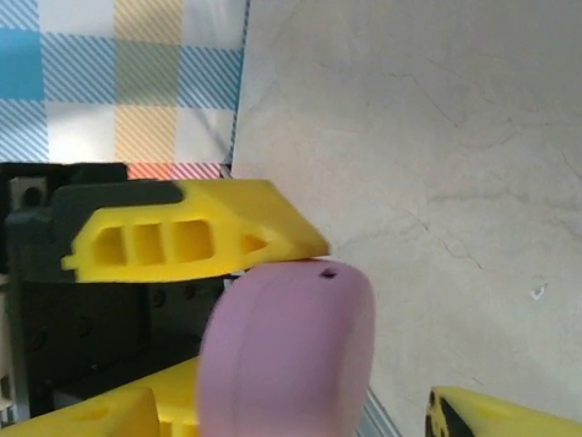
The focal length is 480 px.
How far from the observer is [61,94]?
2.077 feet

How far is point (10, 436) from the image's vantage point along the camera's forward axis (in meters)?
0.069

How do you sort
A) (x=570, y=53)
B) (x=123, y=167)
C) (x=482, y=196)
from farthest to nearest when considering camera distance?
1. (x=482, y=196)
2. (x=570, y=53)
3. (x=123, y=167)

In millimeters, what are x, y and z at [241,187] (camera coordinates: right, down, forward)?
(-13, -8, 127)

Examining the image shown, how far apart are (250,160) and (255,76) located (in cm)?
10.6

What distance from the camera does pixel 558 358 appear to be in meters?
0.229

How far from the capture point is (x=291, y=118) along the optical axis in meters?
0.510

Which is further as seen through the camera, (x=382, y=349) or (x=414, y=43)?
(x=382, y=349)

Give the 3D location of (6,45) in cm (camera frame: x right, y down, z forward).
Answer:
(-34.9, -21.2, 58.5)

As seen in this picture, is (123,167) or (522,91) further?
(522,91)

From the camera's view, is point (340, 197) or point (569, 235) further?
point (340, 197)

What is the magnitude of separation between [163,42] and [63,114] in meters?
0.167

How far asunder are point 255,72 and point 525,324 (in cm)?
46.1

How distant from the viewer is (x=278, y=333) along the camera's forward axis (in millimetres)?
88

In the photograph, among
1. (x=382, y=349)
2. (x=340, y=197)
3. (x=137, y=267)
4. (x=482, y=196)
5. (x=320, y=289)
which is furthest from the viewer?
(x=340, y=197)

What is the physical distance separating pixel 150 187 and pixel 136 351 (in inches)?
3.03

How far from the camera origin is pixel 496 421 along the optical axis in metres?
0.073

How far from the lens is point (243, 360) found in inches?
3.43

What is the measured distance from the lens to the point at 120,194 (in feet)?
0.400

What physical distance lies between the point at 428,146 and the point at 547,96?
88mm

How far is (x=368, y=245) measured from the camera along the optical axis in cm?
38.0

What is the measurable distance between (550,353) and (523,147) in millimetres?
103

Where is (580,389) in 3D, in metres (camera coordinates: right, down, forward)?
(0.133, 0.079, 0.219)
